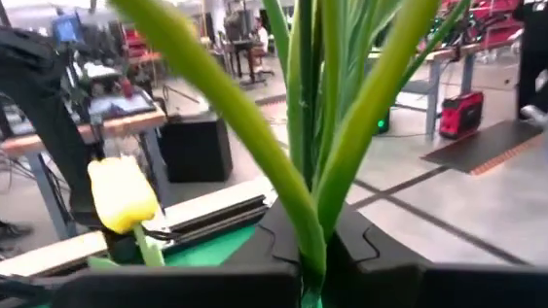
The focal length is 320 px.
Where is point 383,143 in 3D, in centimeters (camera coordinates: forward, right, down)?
(339.6, 116.8, -11.6)

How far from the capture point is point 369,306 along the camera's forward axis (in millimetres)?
53

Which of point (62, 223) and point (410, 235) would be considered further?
point (410, 235)

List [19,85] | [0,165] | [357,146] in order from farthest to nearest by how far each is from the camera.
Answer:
[0,165] → [19,85] → [357,146]

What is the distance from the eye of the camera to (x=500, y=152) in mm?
2872

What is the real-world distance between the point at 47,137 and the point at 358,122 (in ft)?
1.662

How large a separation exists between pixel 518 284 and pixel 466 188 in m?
2.775

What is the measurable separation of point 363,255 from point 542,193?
2855 millimetres

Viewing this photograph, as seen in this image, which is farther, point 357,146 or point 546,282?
point 357,146

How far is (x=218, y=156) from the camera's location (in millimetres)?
2643

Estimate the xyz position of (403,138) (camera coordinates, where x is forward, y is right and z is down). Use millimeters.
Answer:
(3440, 1406, -171)

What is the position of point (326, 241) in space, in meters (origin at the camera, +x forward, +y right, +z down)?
(0.074, 0.012, 0.020)

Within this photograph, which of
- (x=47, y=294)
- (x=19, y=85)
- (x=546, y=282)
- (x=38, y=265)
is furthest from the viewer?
(x=38, y=265)

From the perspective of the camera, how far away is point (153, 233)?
0.613 meters

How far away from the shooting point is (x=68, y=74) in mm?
452

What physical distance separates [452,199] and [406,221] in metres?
0.435

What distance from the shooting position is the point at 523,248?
1.748 meters

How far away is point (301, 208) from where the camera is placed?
6.5 centimetres

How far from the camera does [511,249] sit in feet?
5.772

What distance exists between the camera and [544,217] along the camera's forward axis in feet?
6.492

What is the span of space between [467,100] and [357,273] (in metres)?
3.591

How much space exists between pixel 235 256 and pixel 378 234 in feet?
0.106

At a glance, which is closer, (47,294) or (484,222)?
(47,294)
